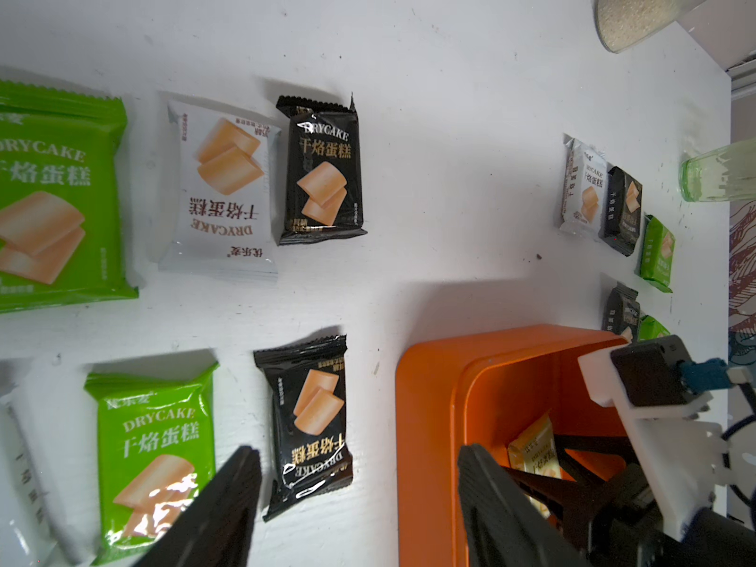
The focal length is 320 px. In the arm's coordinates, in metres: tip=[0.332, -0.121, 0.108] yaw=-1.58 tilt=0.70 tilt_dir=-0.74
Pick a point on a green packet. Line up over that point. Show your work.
Green packet: pixel (40, 138)
Going straight down, the gripper lands at: (285, 386)
Error right in the picture ~ -0.096 m
Error up in the picture ~ 0.102 m
Picture right, in the arm's axes = (cos(yaw), sin(yaw)) = (cos(-1.58), sin(-1.58)) = (-0.009, -1.000)
Picture up, in the arm's axes = (-sin(yaw), cos(yaw)) = (1.000, -0.009)
Move = error right * picture right + error up * picture up = -0.096 * (-0.009, -1.000) + 0.102 * (1.000, -0.009) = (0.103, 0.095) m
New position = tip + move = (0.332, -0.121) + (0.103, 0.095) = (0.435, -0.026) m
Distance to move = sqrt(0.103**2 + 0.095**2) = 0.140 m
Lined up before the move (within 0.02 m)? 0.140 >= 0.02, so no
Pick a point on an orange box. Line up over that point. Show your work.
Orange box: pixel (510, 376)
Going straight down, the gripper lands at: (285, 386)
Error right in the picture ~ 0.191 m
Error up in the picture ~ -0.021 m, ignoring height (the point only appears above the landing spot because of the viewpoint)
Picture right, in the arm's axes = (cos(yaw), sin(yaw)) = (cos(-1.58), sin(-1.58)) = (-0.009, -1.000)
Picture up, in the arm's axes = (-sin(yaw), cos(yaw)) = (1.000, -0.009)
Move = error right * picture right + error up * picture up = 0.191 * (-0.009, -1.000) + (-0.021) * (1.000, -0.009) = (-0.023, -0.191) m
New position = tip + move = (0.332, -0.121) + (-0.023, -0.191) = (0.309, -0.312) m
Distance to move = sqrt((-0.023)**2 + (-0.191)**2) = 0.192 m
Lined up before the move (within 0.02 m)? 0.192 >= 0.02, so no
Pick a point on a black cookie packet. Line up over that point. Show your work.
Black cookie packet: pixel (623, 308)
Going straight down, the gripper lands at: (285, 386)
Error right in the picture ~ 0.356 m
Error up in the picture ~ 0.027 m
Picture right, in the arm's axes = (cos(yaw), sin(yaw)) = (cos(-1.58), sin(-1.58)) = (-0.009, -1.000)
Picture up, in the arm's axes = (-sin(yaw), cos(yaw)) = (1.000, -0.009)
Move = error right * picture right + error up * picture up = 0.356 * (-0.009, -1.000) + 0.027 * (1.000, -0.009) = (0.024, -0.356) m
New position = tip + move = (0.332, -0.121) + (0.024, -0.356) = (0.356, -0.477) m
Distance to move = sqrt(0.024**2 + (-0.356)**2) = 0.357 m
Lined up before the move (within 0.02 m)? 0.357 >= 0.02, so no
